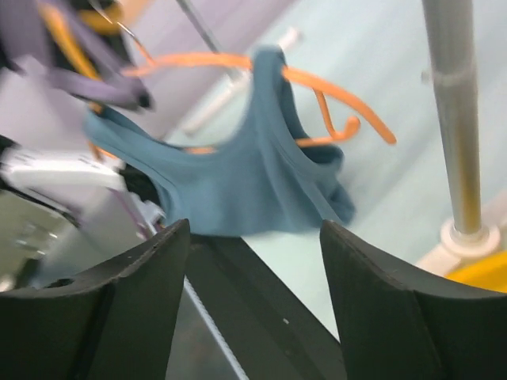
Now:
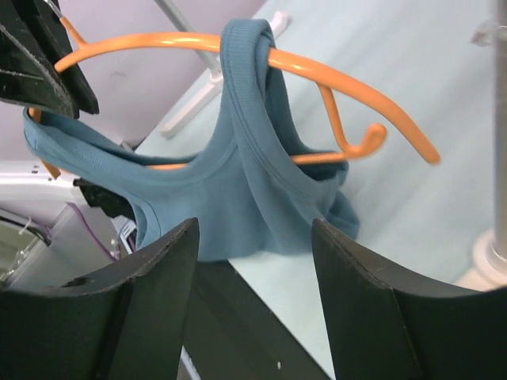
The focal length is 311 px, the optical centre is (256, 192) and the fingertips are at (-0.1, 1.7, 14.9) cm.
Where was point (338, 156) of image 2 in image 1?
[328, 139]
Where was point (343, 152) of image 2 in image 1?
[331, 136]
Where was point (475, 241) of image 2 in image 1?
[442, 224]
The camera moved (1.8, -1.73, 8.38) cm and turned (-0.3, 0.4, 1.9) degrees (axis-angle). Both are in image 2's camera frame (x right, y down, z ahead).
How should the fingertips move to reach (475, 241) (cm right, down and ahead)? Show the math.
In image 1: (442, 224)
Lens distortion: small
Corrected for the turn = (442, 224) rotated by (0.3, -0.4, -1.9) degrees = (440, 216)
Shift in x = 440 - 475 = -35 px
Pixels from centre = 440 - 256 = 184 px
Depth = (focal length * move right - pixels from centre * move ahead) / shift = (311 * 1.8 - 184 * 8.38) / (-35) = (559.8 - 1541.92) / (-35) = -982.12 / (-35) = 28.1 cm
Right of the camera ~ 20.1 cm
Down from the camera ~ 4.6 cm
Offset = (right, down, depth) - fingertips = (20.1, 4.6, 28.1) - (-0.1, 1.7, 14.9) = (20.2, 2.9, 13.2) cm
Between the fingers? no
